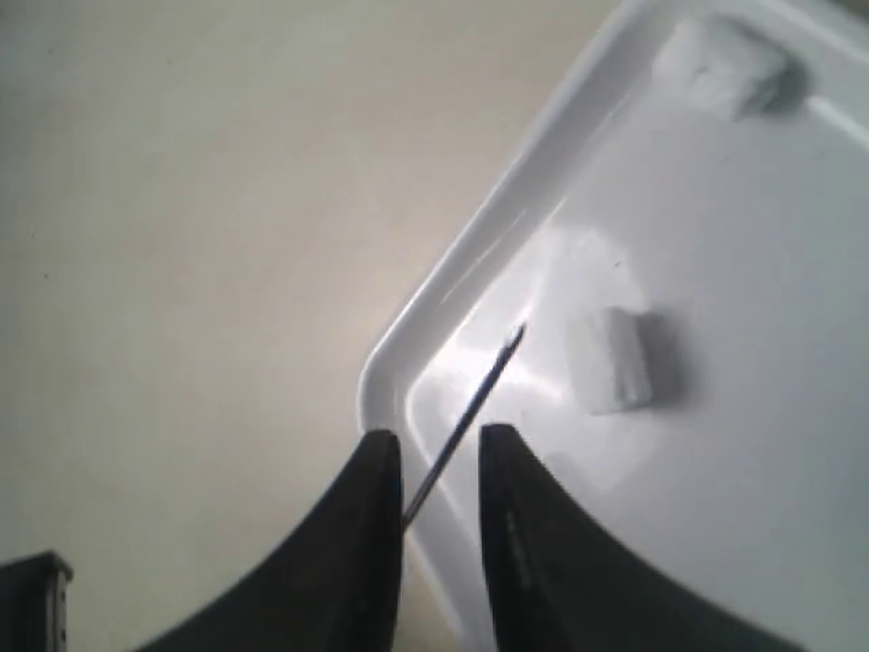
If something struck the tray at pixel x=723, y=230 on its right as seen in the photo, would the tray at pixel x=723, y=230 move toward the middle or the edge of the frame?
the middle
If I add a logo on one half, which half keeps it off the part of the tray at pixel x=723, y=230, left or right?
left
A crop window starts centred on the image; to move it farther from the white block at pixel x=604, y=347, should it slide left or right?
left
